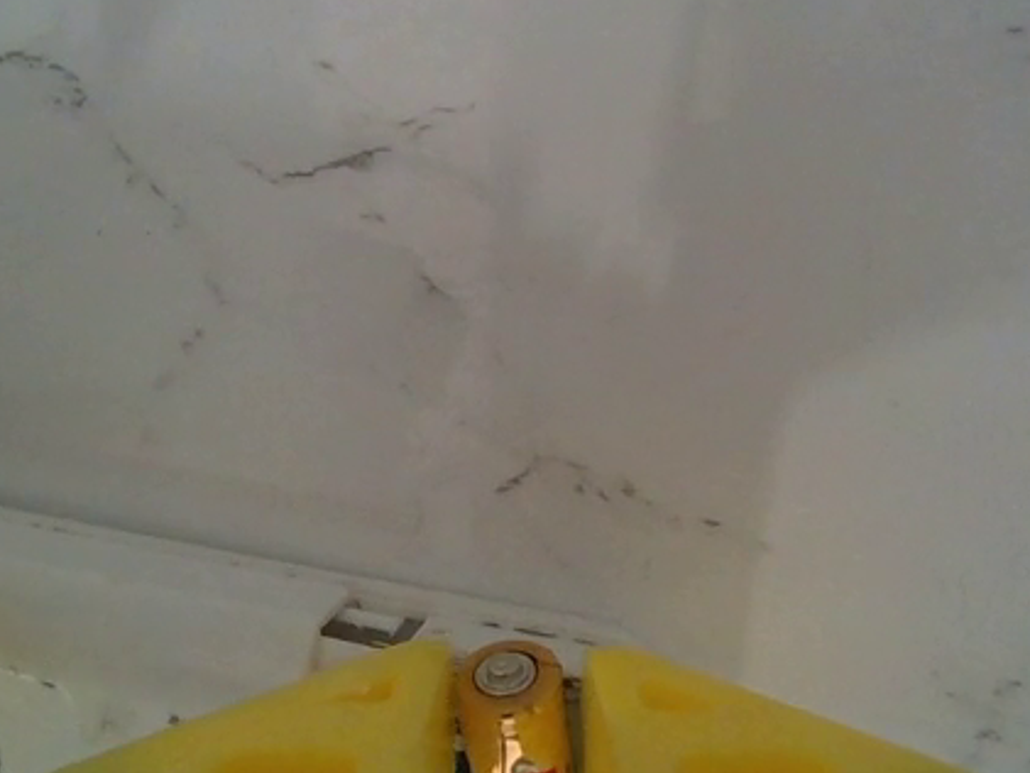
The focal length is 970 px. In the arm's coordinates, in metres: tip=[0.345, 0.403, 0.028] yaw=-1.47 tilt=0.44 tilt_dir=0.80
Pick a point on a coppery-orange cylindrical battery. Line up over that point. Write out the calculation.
Coppery-orange cylindrical battery: pixel (510, 681)
Going straight down, the gripper lands at: (519, 692)
Gap right in the image ~ 0.000 m
Gap up in the image ~ 0.003 m
Image right, in the arm's axes = (cos(yaw), sin(yaw)) = (cos(-1.47), sin(-1.47)) = (0.101, -0.995)
Image up, in the arm's axes = (-sin(yaw), cos(yaw)) = (0.995, 0.101)
Move = gap right * image right + gap up * image up = 0.000 * (0.101, -0.995) + 0.003 * (0.995, 0.101) = (0.003, 0.000) m
Target = tip + move = (0.345, 0.403) + (0.003, 0.000) = (0.348, 0.403) m
Distance to move = sqrt(0.003**2 + 0.000**2) = 0.003 m
Lined up before moving (within 0.02 m)? 0.003 < 0.02, so yes
